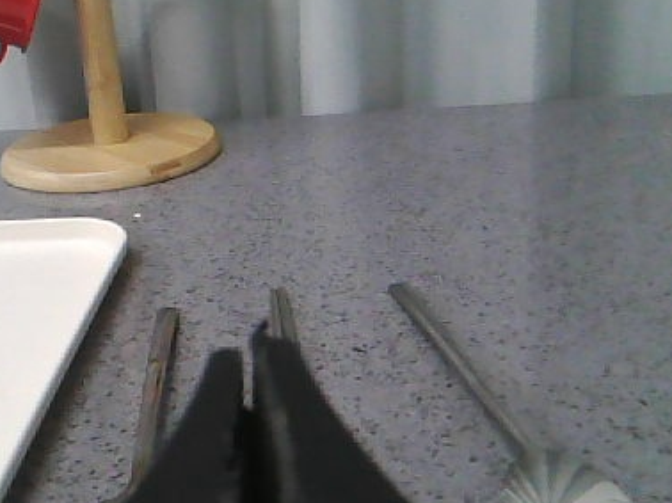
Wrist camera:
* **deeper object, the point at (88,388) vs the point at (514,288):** point at (514,288)
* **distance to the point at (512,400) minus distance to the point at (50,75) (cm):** -34.3
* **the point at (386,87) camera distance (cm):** 68.4
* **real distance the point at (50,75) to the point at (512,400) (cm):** 48.4
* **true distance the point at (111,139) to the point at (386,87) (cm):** 22.5
